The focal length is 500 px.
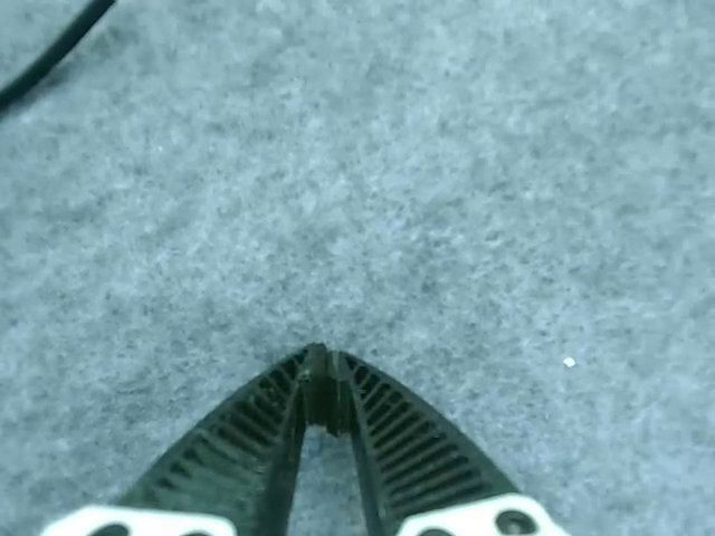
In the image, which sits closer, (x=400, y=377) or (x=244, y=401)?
(x=244, y=401)

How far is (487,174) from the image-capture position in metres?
0.124

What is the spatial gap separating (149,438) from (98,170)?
0.229 feet

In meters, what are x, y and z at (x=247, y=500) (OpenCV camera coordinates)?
(-0.019, 0.037, 0.079)

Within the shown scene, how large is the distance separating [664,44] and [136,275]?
0.476 feet

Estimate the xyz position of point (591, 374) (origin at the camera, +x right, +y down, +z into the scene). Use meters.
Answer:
(0.054, 0.026, 0.123)

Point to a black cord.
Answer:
[60, 48]

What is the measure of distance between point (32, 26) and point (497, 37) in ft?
0.410

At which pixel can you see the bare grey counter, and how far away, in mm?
(469, 201), 123 mm

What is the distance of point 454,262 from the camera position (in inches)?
4.83

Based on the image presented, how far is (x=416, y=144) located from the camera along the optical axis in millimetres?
125

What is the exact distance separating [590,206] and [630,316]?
29mm

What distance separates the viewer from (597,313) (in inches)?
4.86

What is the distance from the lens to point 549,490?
12.2cm

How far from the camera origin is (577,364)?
12.3cm

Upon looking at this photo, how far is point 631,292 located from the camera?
124 millimetres

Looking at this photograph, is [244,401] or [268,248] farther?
[268,248]

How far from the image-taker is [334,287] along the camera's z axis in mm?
124
